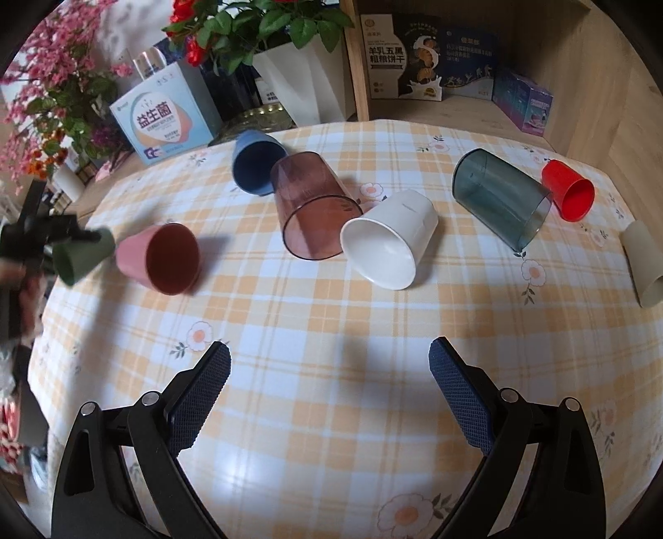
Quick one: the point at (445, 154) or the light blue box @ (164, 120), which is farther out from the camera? The light blue box @ (164, 120)
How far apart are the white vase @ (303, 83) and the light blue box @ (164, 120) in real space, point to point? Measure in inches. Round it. 15 in
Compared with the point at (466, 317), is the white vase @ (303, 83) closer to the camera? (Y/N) N
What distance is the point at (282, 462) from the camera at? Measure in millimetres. 148 mm
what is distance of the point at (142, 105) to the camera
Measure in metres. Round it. 0.40 m
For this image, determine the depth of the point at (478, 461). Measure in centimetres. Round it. 12 cm
